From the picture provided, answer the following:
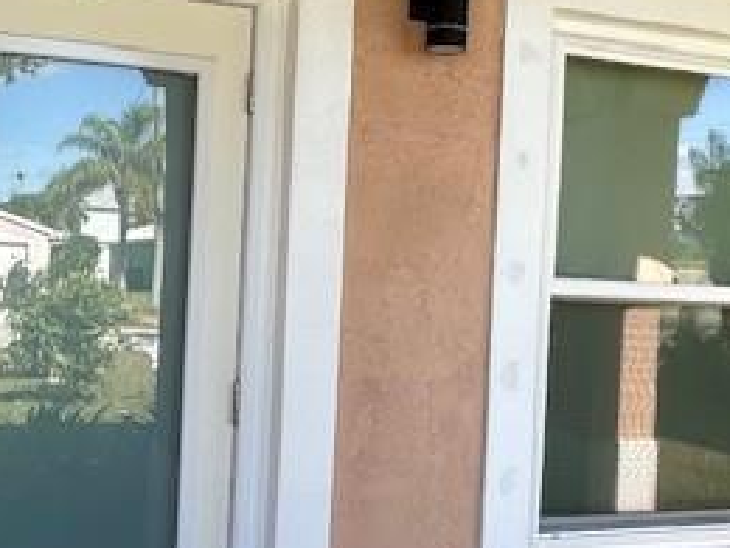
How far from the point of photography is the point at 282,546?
9.51 feet

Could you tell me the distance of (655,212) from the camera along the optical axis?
11.8 feet

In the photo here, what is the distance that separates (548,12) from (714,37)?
2.19 ft

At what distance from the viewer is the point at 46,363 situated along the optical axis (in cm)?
277

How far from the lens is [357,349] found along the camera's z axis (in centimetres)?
300

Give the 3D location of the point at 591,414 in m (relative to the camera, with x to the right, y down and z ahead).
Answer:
(0.71, 0.45, 3.53)

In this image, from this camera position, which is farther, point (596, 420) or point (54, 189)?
point (596, 420)

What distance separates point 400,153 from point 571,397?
1.02 meters

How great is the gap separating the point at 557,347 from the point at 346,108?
1.06 m

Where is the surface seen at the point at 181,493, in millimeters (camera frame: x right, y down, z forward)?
(-508, 601, 2911)

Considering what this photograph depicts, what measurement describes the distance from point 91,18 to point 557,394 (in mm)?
1819

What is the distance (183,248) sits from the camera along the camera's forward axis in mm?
2915

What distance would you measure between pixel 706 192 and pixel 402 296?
1256 mm

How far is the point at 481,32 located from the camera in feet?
10.3

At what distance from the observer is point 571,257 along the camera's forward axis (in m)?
3.46

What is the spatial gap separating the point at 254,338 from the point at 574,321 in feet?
3.62

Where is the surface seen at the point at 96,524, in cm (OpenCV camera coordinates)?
(-73, 68, 285)

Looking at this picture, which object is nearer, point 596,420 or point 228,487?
point 228,487

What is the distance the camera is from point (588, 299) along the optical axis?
3471 mm

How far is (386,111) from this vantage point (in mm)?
3018
